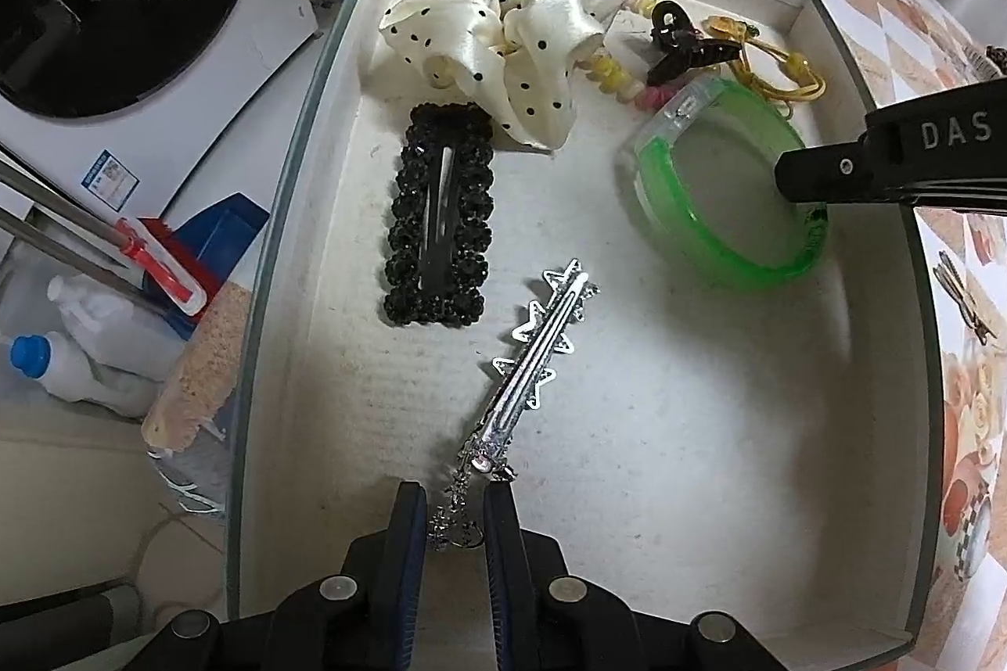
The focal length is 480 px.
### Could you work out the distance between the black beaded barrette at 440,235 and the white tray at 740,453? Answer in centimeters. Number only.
11.1

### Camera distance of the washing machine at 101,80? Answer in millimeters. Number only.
446

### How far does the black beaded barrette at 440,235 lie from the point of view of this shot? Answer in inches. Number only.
5.2

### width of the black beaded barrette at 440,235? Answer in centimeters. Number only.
2.8

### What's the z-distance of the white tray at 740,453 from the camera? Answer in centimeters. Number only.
12.8

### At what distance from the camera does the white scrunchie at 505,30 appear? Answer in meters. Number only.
0.107

